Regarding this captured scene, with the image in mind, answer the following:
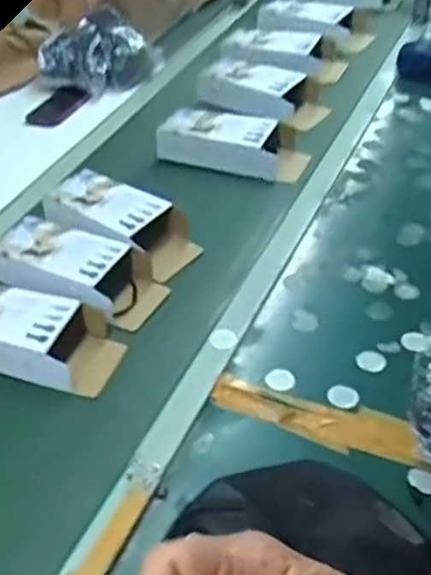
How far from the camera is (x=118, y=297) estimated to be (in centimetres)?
90.6

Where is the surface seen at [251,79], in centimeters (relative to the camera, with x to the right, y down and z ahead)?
(7.0, -40.6, 138.4)

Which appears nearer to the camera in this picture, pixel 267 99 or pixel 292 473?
pixel 292 473

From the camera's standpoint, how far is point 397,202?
42.79 inches

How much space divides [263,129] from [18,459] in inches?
28.03

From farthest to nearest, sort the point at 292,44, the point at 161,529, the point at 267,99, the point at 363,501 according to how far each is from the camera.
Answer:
the point at 292,44, the point at 267,99, the point at 161,529, the point at 363,501

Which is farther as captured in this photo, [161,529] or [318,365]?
[318,365]

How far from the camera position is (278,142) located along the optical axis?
1.237 metres

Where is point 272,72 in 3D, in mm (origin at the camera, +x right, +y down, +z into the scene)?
(107, -405, 1341)

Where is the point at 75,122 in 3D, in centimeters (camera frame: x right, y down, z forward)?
(-27.0, -31.5, 132.8)

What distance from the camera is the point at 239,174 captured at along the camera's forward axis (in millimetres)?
1135

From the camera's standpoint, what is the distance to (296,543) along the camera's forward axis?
59.5 centimetres

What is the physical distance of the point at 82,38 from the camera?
4.670ft

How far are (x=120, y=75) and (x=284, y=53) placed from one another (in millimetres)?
346

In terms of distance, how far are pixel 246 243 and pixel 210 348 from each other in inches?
10.04

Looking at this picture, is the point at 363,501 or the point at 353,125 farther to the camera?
the point at 353,125

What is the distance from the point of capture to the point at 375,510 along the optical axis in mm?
599

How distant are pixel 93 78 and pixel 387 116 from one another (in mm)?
594

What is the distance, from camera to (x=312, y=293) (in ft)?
3.070

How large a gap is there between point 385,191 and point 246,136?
24.9 centimetres

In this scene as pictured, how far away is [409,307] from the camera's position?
0.914 m

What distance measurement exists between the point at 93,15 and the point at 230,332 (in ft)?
3.076

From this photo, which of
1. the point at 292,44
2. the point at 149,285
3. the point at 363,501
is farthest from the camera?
the point at 292,44
